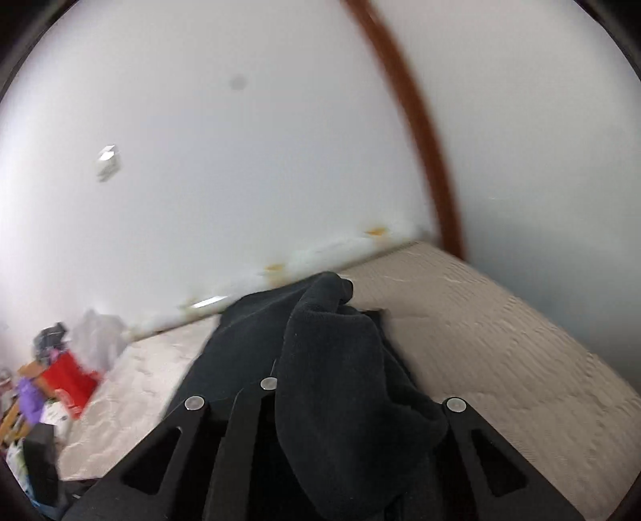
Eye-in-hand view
What's the 3D distance the point at (402, 126) to the point at (255, 419)? Approximately 64.9cm.
Which one's nearer, the point at (315, 429) or the point at (205, 178)? The point at (315, 429).
What's the distance from my viewpoint to the point at (402, 126)? Approximately 51.6cm.
